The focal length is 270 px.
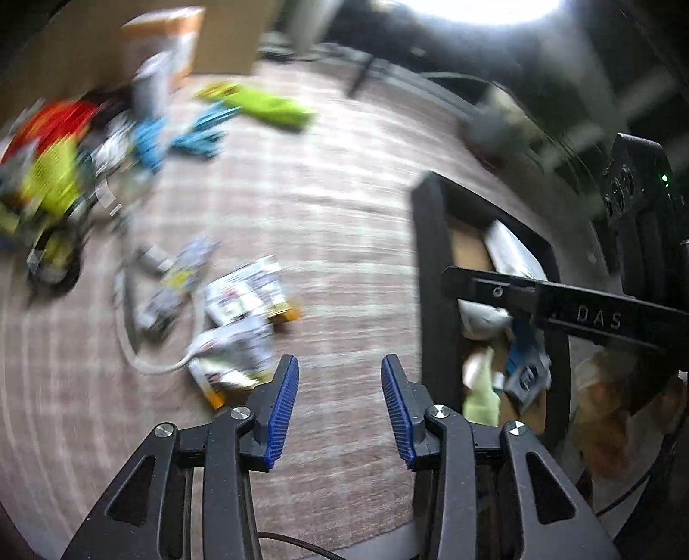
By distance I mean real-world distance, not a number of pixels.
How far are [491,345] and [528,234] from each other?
21.1 centimetres

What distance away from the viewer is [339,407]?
21.2 centimetres

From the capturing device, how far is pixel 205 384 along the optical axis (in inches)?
6.46

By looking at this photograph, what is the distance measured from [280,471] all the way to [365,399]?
9.8 cm

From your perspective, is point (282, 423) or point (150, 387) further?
point (150, 387)

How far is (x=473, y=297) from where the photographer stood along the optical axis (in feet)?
0.627

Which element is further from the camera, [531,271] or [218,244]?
[531,271]

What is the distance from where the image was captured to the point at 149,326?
168 millimetres

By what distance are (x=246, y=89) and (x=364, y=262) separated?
28.2cm

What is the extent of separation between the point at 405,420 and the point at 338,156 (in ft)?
0.973

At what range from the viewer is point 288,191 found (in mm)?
251

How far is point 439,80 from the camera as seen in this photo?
399 mm

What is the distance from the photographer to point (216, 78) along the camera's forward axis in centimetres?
25.7

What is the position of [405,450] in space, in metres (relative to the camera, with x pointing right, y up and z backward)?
(0.021, -0.050, -0.071)

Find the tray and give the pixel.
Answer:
(435,276)

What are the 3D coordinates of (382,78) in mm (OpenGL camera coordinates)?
(84, 423, -400)

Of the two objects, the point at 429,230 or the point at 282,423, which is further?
the point at 429,230

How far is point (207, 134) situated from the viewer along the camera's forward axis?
8.77 inches
